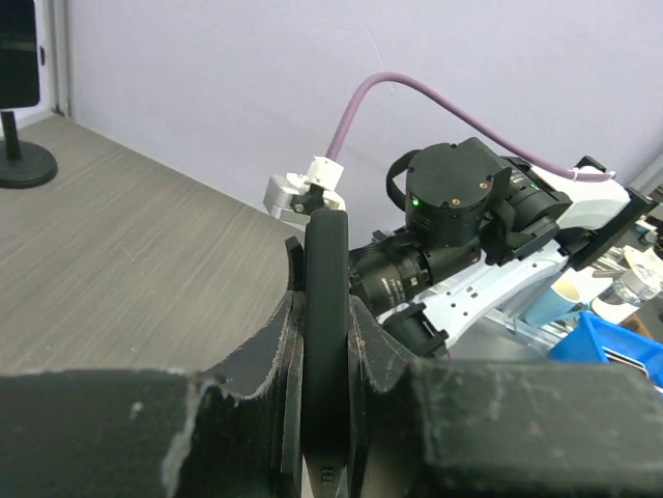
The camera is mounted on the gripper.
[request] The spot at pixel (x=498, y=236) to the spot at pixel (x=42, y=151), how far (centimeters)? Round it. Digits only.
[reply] 73
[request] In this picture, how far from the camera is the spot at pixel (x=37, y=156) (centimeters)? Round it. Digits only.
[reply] 67
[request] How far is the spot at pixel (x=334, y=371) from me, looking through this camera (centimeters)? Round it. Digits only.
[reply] 10
